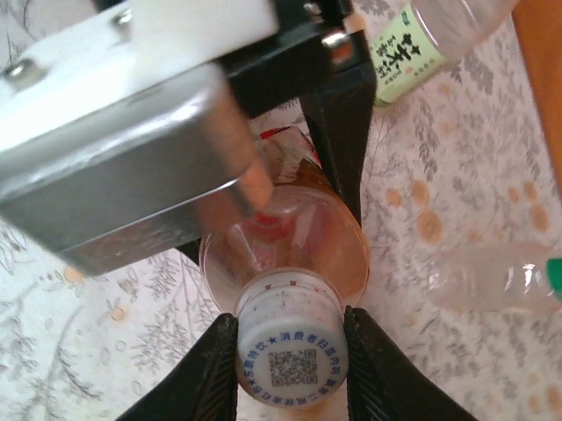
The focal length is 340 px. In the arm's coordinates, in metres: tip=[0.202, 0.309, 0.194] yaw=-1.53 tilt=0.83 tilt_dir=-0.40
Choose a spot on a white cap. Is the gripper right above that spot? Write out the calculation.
White cap: at (288, 368)
Going straight down, the gripper lands at: (187, 315)
Gap right in the picture ≈ -0.006 m, ignoring height (the point only appears right of the landing spot because of the viewpoint)
Gap up in the picture ≈ -0.009 m
Picture right, in the arm's axes = (cos(yaw), sin(yaw)) = (cos(-1.53), sin(-1.53)) = (0.041, -0.999)
Picture up, in the arm's axes = (-sin(yaw), cos(yaw)) = (0.999, 0.041)
Move = gap right * picture right + gap up * picture up = -0.006 * (0.041, -0.999) + (-0.009) * (0.999, 0.041) = (-0.009, 0.006) m
New position = tip + move = (0.202, 0.309) + (-0.009, 0.006) = (0.193, 0.315) m
Length of the move = sqrt((-0.009)^2 + 0.006^2) = 0.011 m
Lined up (within 0.02 m)? 0.011 < 0.02, so yes
